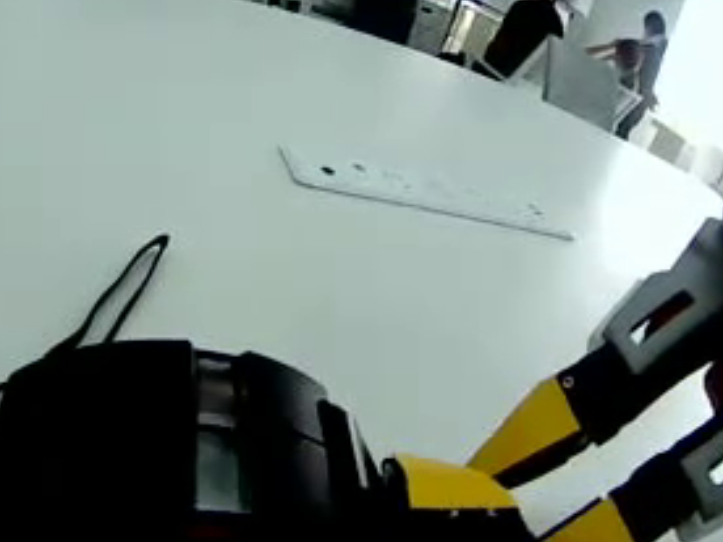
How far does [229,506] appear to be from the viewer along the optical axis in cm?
8.0

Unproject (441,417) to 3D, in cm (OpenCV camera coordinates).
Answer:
(3.8, 6.4, 23.9)

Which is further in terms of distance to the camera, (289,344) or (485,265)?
(485,265)

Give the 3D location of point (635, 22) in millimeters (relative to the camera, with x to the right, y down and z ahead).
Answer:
(3347, -2584, 5305)

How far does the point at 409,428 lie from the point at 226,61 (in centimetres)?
42.0

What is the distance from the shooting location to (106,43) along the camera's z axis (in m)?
0.433

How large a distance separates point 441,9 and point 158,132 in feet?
11.202

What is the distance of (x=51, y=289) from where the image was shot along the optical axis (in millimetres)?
193

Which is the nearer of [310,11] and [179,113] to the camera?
[179,113]

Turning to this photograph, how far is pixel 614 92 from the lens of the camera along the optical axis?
1.552 metres

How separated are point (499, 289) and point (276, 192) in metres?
0.158

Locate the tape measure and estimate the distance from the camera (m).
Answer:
(155,443), 0.080 m

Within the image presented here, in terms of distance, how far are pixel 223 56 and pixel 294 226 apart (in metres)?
0.295

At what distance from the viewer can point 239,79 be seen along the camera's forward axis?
1.562 ft

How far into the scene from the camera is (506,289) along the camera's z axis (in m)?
0.362

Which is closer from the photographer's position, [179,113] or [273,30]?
[179,113]

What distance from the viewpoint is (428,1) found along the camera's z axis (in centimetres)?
322.6

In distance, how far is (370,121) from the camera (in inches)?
20.47
